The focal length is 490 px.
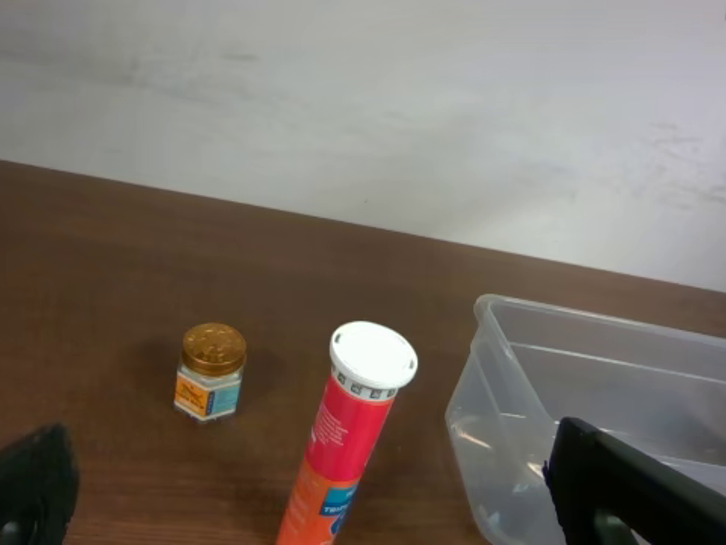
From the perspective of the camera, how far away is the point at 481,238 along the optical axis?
69.1 cm

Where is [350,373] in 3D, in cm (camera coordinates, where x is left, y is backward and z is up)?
(0.5, -17.4, -3.6)

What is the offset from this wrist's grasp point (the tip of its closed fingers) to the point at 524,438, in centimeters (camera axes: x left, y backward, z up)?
(-9.2, -16.4, -5.1)

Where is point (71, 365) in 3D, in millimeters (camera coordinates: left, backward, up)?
(197, -315, -63)

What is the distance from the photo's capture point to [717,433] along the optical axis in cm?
41.1

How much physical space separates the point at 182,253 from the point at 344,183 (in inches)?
9.17

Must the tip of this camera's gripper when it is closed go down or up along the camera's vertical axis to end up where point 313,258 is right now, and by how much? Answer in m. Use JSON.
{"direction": "up", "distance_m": 0.050}

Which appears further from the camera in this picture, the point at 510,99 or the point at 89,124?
the point at 510,99

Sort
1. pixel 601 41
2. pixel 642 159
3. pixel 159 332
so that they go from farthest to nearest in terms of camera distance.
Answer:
pixel 642 159, pixel 601 41, pixel 159 332

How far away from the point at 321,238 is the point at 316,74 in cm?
18.6

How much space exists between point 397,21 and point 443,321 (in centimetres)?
32.6

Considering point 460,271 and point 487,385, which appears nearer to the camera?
point 487,385

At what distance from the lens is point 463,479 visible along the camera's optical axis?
32.5cm

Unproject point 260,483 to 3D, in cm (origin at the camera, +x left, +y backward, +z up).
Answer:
(6.0, -28.1, -12.3)

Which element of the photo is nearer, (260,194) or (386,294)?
(386,294)

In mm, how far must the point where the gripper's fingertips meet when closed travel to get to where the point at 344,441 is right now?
94

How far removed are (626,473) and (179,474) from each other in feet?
0.837

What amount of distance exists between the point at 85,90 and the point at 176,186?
14.4 cm

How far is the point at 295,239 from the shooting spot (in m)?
0.567

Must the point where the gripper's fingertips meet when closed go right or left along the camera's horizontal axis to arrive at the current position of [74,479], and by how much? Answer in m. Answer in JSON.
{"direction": "left", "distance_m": 0.047}

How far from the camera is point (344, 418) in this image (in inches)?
7.11

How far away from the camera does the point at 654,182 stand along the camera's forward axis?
687 mm

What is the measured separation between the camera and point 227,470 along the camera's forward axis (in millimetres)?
282

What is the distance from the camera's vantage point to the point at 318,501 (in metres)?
0.204

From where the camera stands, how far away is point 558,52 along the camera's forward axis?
58.1 centimetres

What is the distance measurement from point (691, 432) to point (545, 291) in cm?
24.3

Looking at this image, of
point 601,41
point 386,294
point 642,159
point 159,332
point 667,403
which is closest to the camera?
point 159,332
